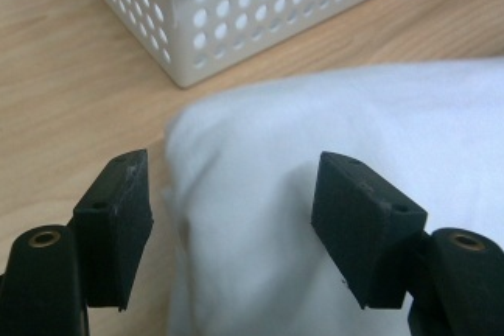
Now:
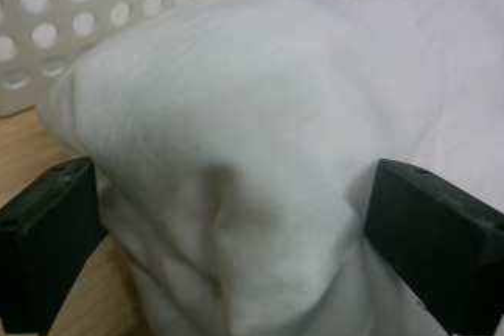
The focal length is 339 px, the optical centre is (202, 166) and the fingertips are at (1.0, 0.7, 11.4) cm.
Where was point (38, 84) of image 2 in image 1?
[208, 64]
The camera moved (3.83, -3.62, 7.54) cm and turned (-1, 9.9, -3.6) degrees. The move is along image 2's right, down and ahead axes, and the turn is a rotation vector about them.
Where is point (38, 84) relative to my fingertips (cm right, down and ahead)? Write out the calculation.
Same point in image 1: (208, 64)
Lens distortion: small
Without the rotation = (208, 64) rotated by (1, -9.9, 3.6) degrees = (156, 55)
Parallax in x = 156 - 38 = 118 px
Pixels from centre = 156 - 202 = -46 px
Depth = (focal length * move right - pixels from centre * move ahead) / parallax = (339 * 3.83 - (-46) * 7.54) / 118 = (1298.37 - (-346.84)) / 118 = 1645.21 / 118 = 13.9 cm
Right of the camera = (x - centre x) * depth / focal length = (38 - 202) * 13.9 / 339 = -6.7 cm
Down from the camera = (y - centre y) * depth / focal length = (84 - 166) * 13.9 / 339 = -3.4 cm
From the fingertips = (right, down, depth) - fingertips = (-6.7, -3.4, 13.9) - (1.0, 0.7, 11.4) = (-7.7, -4.1, 2.5) cm
Would closing now pinch that exact spot? no
